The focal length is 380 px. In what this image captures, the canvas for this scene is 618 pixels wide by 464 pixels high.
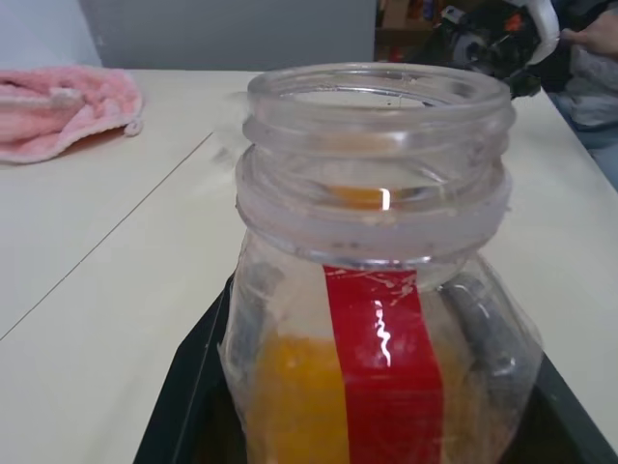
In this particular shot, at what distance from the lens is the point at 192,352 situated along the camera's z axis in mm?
68

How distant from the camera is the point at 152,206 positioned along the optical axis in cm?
32.4

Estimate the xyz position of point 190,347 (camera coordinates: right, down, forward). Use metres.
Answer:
(-0.022, 0.021, 0.069)

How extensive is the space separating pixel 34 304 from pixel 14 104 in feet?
0.964

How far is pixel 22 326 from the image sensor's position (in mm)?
223

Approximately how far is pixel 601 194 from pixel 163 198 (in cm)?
36.9

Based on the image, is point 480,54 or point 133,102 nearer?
point 480,54

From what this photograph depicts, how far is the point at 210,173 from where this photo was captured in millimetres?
367

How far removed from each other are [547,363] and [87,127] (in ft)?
1.562

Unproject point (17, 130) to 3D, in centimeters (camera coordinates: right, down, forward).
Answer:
(-32.4, -11.3, 41.0)

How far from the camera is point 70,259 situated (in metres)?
0.272

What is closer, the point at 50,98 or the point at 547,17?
the point at 547,17

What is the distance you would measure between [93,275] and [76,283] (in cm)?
1.1

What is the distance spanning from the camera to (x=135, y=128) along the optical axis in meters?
0.458

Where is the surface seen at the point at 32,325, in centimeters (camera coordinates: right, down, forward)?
(-16.8, 5.6, 22.4)

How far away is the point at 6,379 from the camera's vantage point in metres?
0.195

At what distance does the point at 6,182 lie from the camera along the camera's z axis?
1.224ft

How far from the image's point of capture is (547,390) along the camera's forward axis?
0.065 meters

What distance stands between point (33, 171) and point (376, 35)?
2.009 feet
